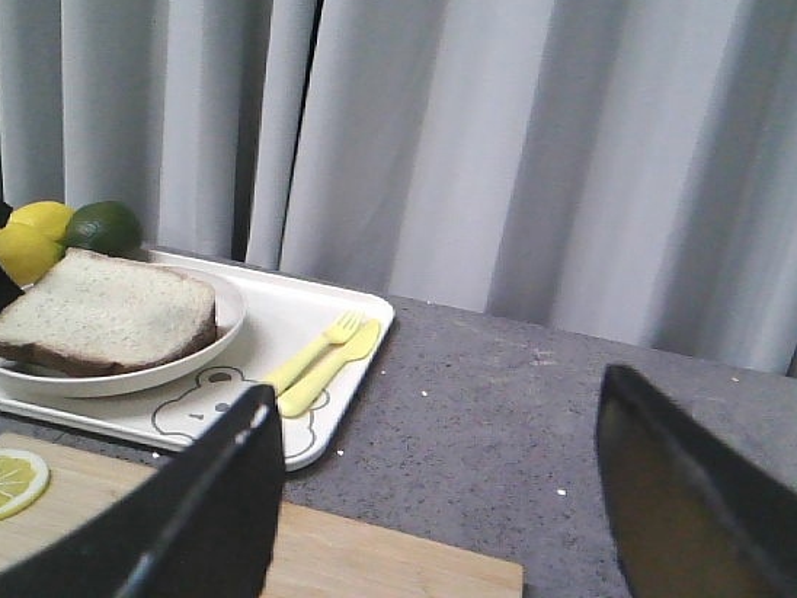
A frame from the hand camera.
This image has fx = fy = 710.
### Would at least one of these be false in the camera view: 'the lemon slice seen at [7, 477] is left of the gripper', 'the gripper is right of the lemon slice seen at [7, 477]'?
no

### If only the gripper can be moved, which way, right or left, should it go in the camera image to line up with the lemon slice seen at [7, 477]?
left

